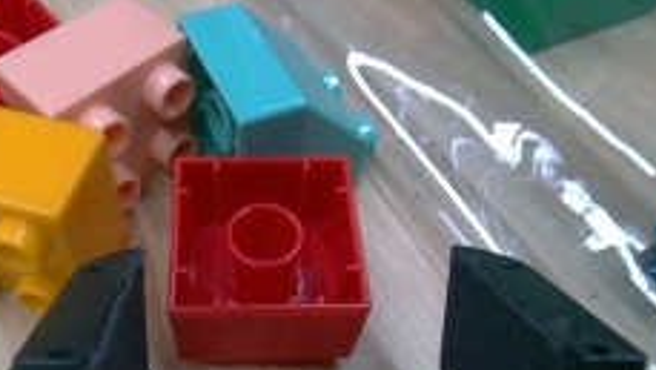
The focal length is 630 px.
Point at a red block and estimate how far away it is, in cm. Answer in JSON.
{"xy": [267, 282], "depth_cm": 10.3}
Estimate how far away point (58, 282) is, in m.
0.101
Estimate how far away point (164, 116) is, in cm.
11.9
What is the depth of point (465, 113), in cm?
15.1
